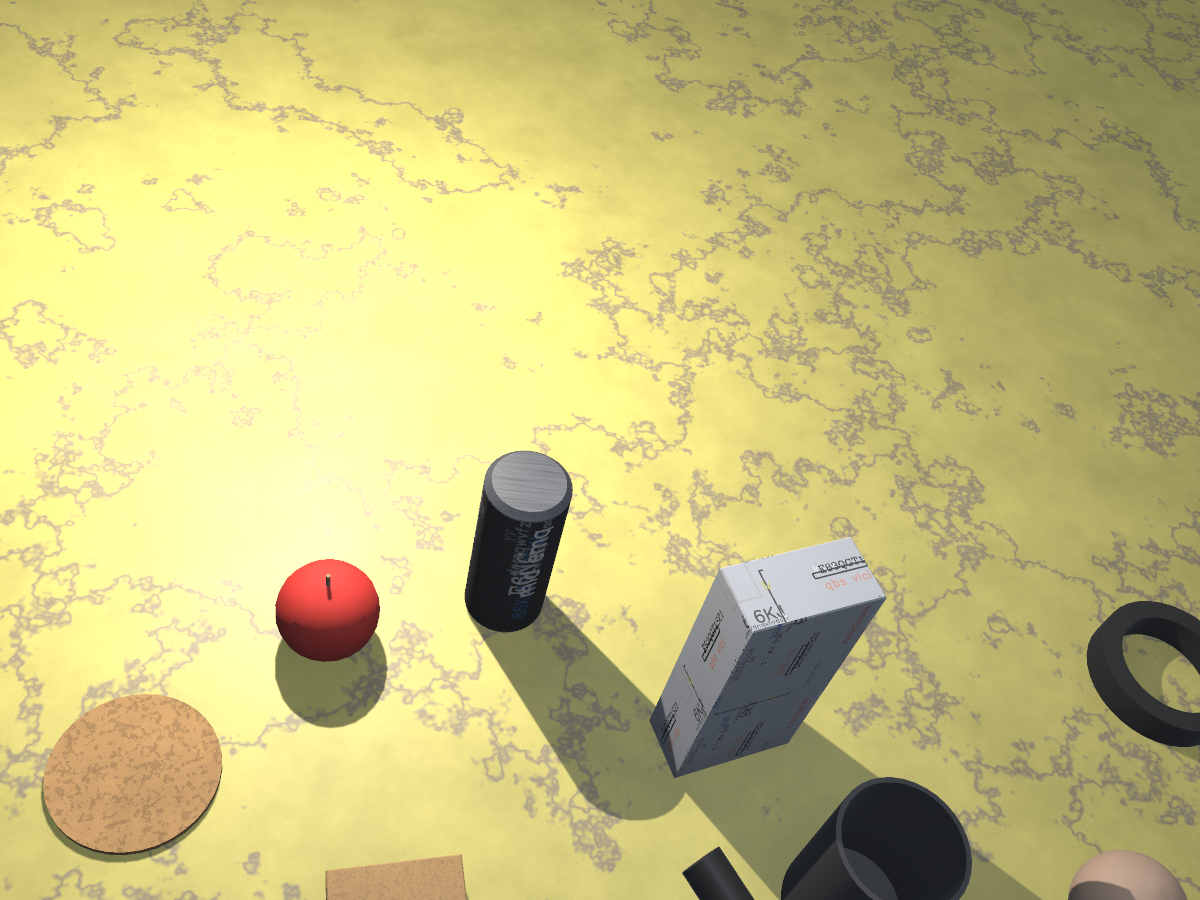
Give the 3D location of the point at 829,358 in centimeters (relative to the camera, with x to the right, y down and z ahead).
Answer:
(19.6, -7.8, 101.5)

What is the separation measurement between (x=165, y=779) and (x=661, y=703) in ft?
0.97

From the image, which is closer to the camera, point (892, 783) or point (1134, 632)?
point (892, 783)

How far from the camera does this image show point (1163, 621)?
0.87m

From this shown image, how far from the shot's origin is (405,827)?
27.40 inches

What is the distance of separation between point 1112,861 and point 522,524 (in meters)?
0.40

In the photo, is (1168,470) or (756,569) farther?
(1168,470)

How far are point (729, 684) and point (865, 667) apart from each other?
205mm

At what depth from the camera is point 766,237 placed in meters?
1.10

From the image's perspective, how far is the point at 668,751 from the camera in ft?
2.45

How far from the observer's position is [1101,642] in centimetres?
84.7

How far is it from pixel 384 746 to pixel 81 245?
0.49 meters

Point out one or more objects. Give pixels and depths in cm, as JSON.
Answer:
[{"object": "coaster", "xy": [132, 774], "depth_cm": 68.3}, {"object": "can", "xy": [516, 539], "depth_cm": 70.4}]

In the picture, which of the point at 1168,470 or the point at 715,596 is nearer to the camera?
the point at 715,596

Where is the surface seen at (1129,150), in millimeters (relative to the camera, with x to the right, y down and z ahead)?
(585, -331, 1316)

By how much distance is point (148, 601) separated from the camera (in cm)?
75.8

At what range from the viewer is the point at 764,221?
3.669 ft

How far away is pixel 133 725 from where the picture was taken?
2.300 feet
